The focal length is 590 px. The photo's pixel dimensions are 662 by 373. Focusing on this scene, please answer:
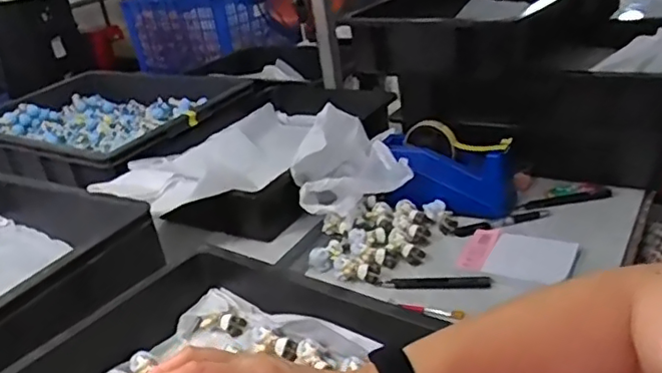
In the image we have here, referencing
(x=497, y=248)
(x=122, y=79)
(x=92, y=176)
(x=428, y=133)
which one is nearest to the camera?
(x=497, y=248)

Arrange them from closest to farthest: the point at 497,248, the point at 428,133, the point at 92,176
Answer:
the point at 497,248
the point at 428,133
the point at 92,176

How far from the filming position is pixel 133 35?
2.46 metres

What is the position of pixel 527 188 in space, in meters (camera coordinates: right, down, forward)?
(0.274, 0.003, 0.837)

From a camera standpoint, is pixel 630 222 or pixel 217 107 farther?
pixel 217 107

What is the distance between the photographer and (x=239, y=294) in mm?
699

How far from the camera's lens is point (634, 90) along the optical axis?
2.390 ft

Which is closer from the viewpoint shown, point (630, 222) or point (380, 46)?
point (630, 222)

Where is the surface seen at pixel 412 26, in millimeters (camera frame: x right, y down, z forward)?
(107, -211, 802)

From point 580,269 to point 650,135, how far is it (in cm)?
21.4

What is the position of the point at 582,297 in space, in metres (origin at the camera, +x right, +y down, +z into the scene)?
(0.157, 0.070, 0.371)

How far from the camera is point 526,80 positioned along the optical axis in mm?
784

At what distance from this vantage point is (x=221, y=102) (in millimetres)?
1084

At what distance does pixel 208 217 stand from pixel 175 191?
0.08 m

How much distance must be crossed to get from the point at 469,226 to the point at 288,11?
1.15 metres

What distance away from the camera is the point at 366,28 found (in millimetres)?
851

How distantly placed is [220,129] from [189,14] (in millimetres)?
1299

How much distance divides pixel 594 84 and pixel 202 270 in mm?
530

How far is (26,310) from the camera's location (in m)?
0.63

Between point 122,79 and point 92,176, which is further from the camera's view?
point 122,79

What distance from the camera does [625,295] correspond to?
368mm

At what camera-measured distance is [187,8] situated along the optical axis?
2.23 m

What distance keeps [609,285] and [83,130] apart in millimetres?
1059
